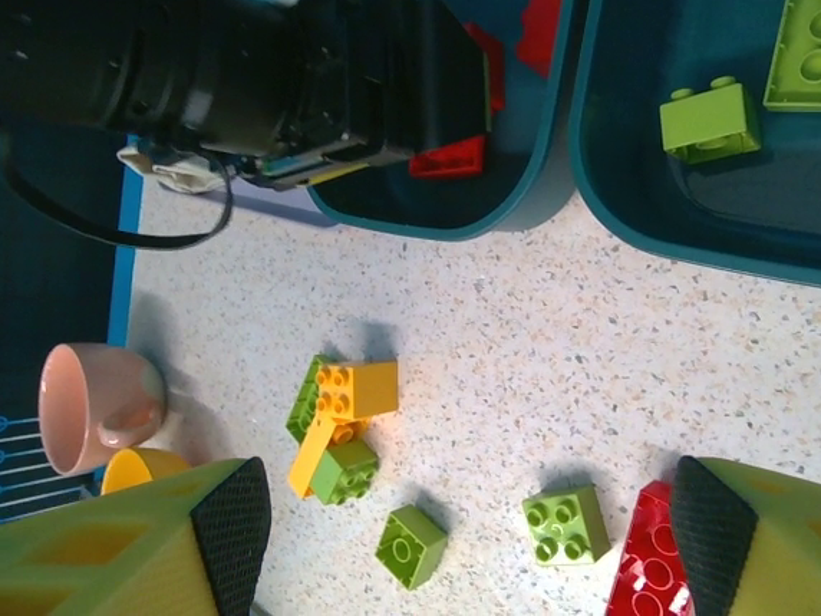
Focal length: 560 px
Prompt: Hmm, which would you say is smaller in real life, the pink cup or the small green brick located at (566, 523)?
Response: The small green brick.

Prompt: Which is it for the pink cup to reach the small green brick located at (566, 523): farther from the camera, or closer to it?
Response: Closer.

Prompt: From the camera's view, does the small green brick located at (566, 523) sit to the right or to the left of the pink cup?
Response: Right.

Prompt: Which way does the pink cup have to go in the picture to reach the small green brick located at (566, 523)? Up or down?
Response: Down.

